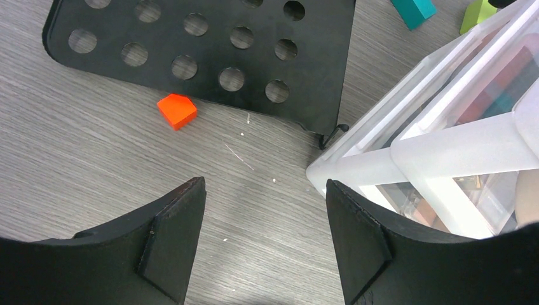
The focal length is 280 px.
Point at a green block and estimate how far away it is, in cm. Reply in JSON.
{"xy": [474, 14], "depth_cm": 35.8}
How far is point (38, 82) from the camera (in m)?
0.235
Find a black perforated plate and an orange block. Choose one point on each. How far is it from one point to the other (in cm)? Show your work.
Black perforated plate: pixel (309, 22), depth ≈ 26.9 cm
Orange block: pixel (177, 107), depth ≈ 23.8 cm
Gap across the image ≈ 15.0 cm
Depth gap = 26.9 - 23.8 = 3.1 cm
Straight-line distance = √(gap across the image² + depth gap²) = √(15.0² + 3.1²) = 15.3 cm
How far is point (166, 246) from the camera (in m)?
0.095
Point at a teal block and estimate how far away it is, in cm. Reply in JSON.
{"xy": [412, 16], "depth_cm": 33.7}
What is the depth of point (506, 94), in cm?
16.3
